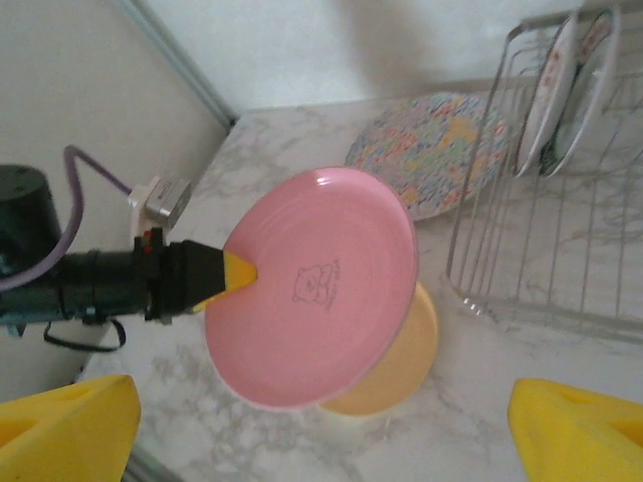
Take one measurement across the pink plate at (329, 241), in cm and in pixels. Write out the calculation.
Real size ≈ 19.3 cm
Edges: (277, 408), (349, 168)
Apparent size = √((349 - 277)² + (408 - 168)²) = 251 px
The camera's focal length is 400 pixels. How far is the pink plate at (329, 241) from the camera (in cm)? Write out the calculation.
Distance from the camera = focal length × real size / apparent size = 400 × 19.3 / 251 = 30.8 cm
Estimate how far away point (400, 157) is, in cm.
63.0
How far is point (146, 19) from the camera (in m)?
0.801
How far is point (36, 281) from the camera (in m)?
0.295
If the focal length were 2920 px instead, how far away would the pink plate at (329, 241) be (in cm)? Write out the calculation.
Distance from the camera = focal length × real size / apparent size = 2920 × 19.3 / 251 = 224.5 cm
